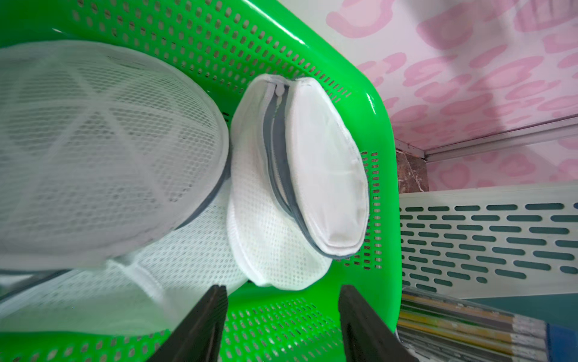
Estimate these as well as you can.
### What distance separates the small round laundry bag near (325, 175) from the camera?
Approx. 183 mm.

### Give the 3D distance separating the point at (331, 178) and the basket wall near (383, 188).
Approx. 87 mm.

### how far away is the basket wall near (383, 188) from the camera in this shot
Approx. 238 mm.

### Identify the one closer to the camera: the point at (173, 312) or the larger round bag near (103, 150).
The larger round bag near (103, 150).

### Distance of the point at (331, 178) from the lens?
Approx. 190 mm.

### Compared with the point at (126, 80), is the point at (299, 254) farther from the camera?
Yes.

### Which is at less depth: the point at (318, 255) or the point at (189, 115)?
The point at (189, 115).

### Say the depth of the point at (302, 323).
Approx. 192 mm.

